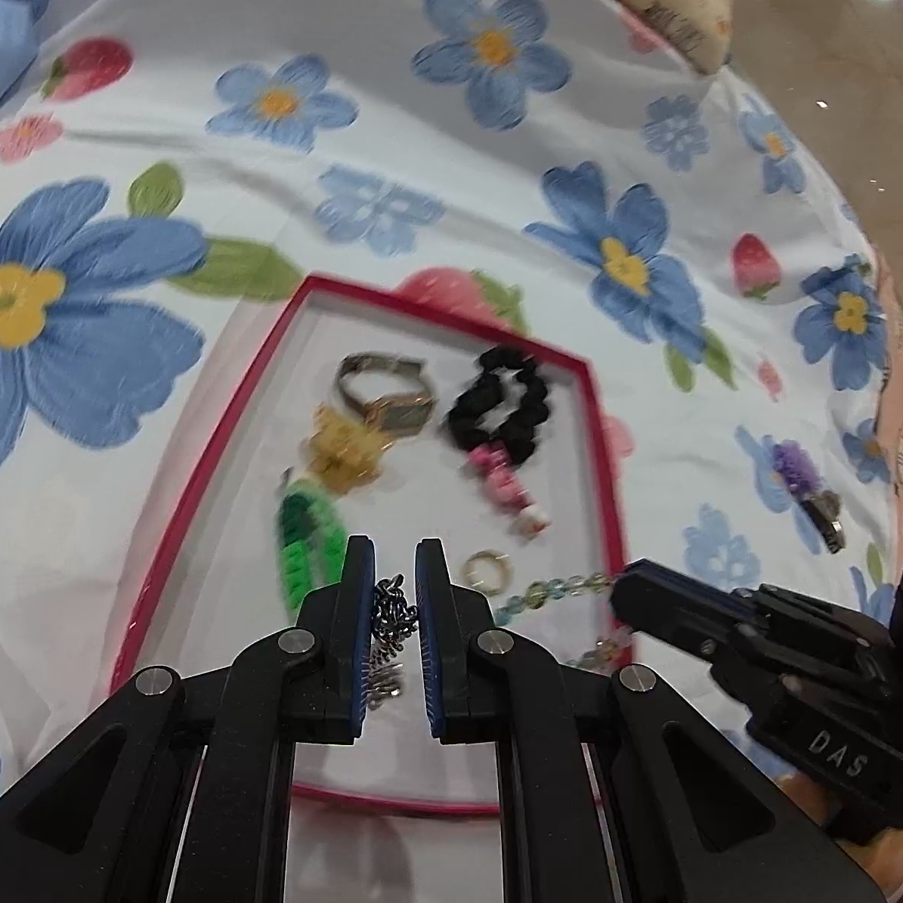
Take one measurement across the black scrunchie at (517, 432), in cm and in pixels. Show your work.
True size ≈ 5.0 cm
Edges: (468, 387), (537, 426)
Apparent size = √((537 - 468)² + (426 - 387)²) = 79 px
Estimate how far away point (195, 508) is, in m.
0.19
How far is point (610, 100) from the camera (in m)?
0.41
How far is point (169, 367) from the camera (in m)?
0.24
